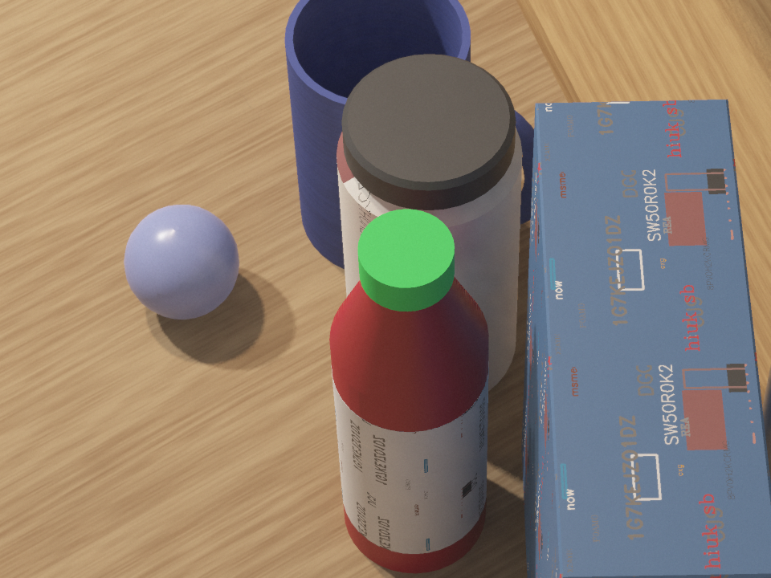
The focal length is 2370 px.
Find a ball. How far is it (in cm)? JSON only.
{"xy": [181, 262], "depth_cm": 88.7}
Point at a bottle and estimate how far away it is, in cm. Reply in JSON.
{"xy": [411, 398], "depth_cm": 75.8}
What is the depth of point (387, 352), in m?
0.75
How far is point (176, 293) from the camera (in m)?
0.89
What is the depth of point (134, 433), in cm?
89.2
